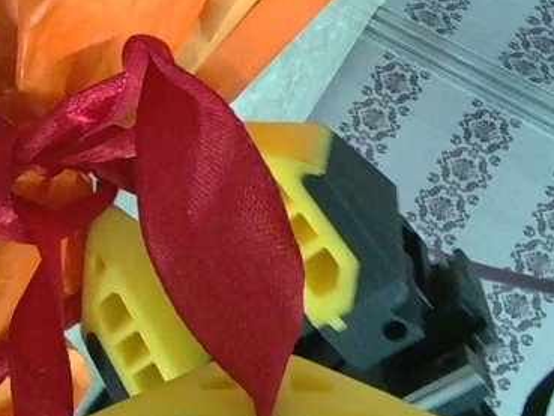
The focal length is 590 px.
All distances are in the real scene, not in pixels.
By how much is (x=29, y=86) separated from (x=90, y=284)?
5.9 cm

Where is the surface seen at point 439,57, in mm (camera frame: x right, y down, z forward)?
(216, -201, 782)

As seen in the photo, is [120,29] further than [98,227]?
No

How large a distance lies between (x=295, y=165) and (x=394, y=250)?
0.033m

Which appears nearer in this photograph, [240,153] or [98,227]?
[240,153]

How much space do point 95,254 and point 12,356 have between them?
3.6 cm

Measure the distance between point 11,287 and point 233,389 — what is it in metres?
0.095

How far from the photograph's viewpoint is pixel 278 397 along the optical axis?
77mm

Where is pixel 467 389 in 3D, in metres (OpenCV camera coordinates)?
(0.049, 0.046, 0.155)

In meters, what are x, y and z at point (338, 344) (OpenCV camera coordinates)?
(0.015, 0.034, 0.152)

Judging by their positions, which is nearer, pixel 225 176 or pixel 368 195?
pixel 225 176

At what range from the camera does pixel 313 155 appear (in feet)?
0.501

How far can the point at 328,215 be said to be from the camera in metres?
0.145

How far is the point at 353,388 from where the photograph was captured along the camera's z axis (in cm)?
8.0

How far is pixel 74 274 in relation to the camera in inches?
6.71

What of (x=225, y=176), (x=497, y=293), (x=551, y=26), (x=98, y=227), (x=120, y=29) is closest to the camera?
(x=225, y=176)

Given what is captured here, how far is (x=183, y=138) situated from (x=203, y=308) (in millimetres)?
24

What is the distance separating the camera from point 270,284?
0.079 m

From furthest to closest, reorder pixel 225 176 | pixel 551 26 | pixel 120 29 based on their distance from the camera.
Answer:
pixel 551 26
pixel 120 29
pixel 225 176

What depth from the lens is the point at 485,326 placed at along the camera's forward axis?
0.549 ft

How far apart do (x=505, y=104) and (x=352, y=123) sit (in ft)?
0.659

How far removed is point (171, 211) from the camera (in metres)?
0.082

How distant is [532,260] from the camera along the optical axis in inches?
29.35
